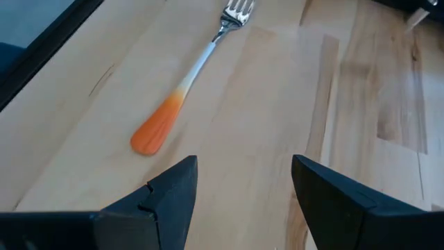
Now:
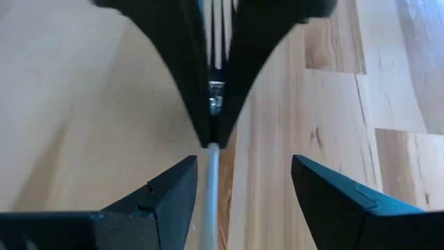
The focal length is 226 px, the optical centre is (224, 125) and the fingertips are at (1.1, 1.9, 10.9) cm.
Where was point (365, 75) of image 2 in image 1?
[426, 155]
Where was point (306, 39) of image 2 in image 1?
[380, 113]
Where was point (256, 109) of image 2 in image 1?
[333, 165]
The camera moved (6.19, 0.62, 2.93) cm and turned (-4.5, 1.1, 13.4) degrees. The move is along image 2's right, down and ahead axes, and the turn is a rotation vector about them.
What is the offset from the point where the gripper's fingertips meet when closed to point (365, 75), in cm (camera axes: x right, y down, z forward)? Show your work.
Match in image 1: (426, 155)
Lens distortion: small
Corrected for the turn = (426, 155) rotated by (4.5, -1.1, -13.4) degrees = (418, 91)
Shift in x = 418 - 365 = 53 px
Pixels from centre = 418 - 224 = 194 px
Depth = (focal length * move right - pixels from centre * move ahead) / shift = (226 * 6.19 - 194 * 2.93) / 53 = (1398.94 - 568.42) / 53 = 830.52 / 53 = 15.7 cm
Right of the camera = (x - centre x) * depth / focal length = (365 - 224) * 15.7 / 226 = 9.8 cm
Down from the camera = (y - centre y) * depth / focal length = (75 - 125) * 15.7 / 226 = -3.5 cm
From the fingertips = (right, down, depth) - fingertips = (9.8, -3.5, 15.7) - (1.1, 1.9, 10.9) = (8.7, -5.4, 4.8) cm
If I closed now, would that point be between the fingertips? no
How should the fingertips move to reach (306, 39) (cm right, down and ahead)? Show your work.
Match in image 1: (380, 113)
Lens distortion: small
Corrected for the turn = (380, 113) rotated by (4.5, -1.1, -13.4) degrees = (367, 60)
Shift in x = 367 - 306 = 61 px
Pixels from centre = 367 - 224 = 143 px
Depth = (focal length * move right - pixels from centre * move ahead) / shift = (226 * 6.19 - 143 * 2.93) / 61 = (1398.94 - 418.99) / 61 = 979.95 / 61 = 16.1 cm
Right of the camera = (x - centre x) * depth / focal length = (306 - 224) * 16.1 / 226 = 5.8 cm
Down from the camera = (y - centre y) * depth / focal length = (39 - 125) * 16.1 / 226 = -6.1 cm
From the fingertips = (right, down, depth) - fingertips = (5.8, -6.1, 16.1) - (1.1, 1.9, 10.9) = (4.7, -8.0, 5.2) cm
If I closed now, would that point be between the fingertips? no
